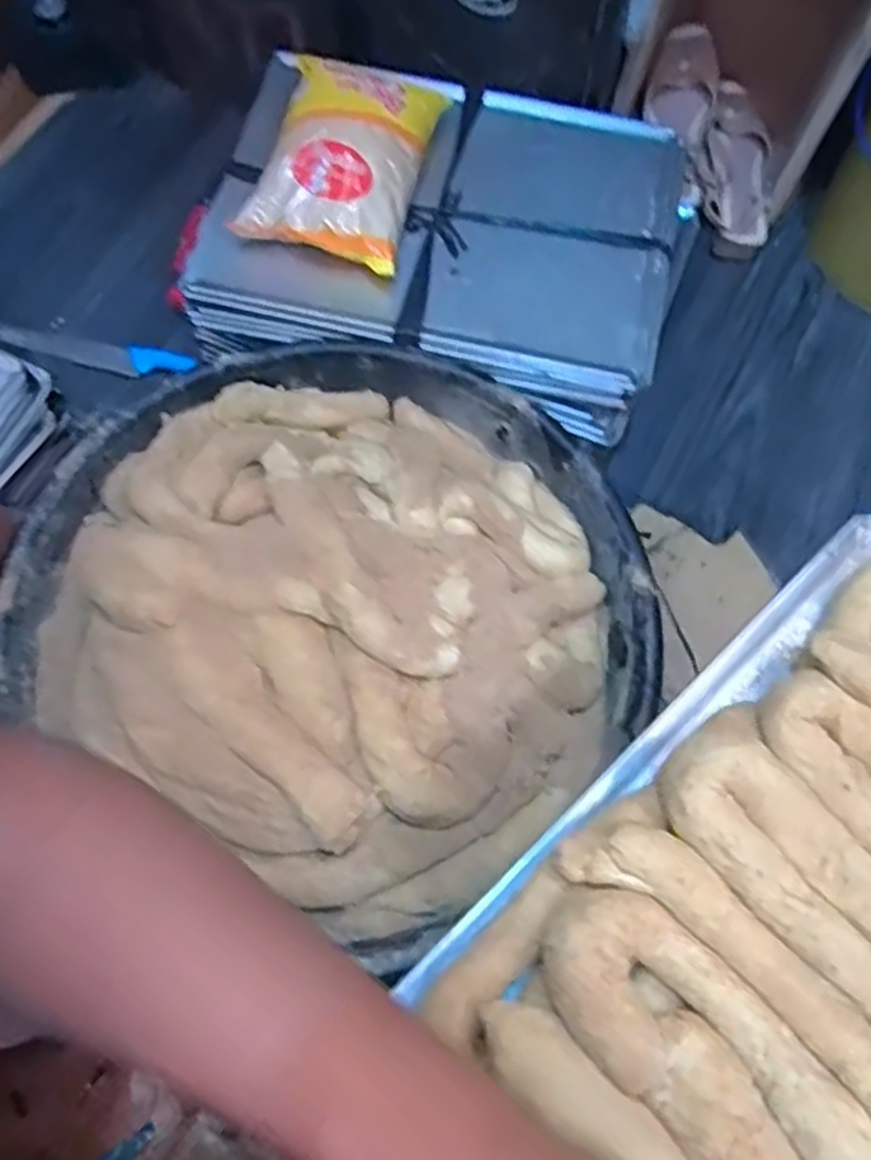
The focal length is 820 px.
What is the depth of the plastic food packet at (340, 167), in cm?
80.9
